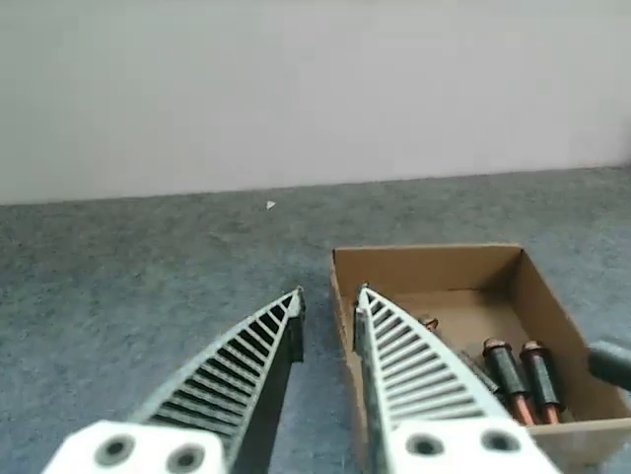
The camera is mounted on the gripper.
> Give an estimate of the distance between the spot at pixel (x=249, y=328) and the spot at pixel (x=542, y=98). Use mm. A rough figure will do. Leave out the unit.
467
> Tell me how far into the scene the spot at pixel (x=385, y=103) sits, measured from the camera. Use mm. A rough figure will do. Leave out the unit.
438
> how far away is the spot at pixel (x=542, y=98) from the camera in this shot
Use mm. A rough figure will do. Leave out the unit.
468
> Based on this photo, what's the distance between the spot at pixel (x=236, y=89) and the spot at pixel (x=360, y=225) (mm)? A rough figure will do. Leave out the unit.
171
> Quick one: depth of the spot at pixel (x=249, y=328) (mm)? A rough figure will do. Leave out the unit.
114
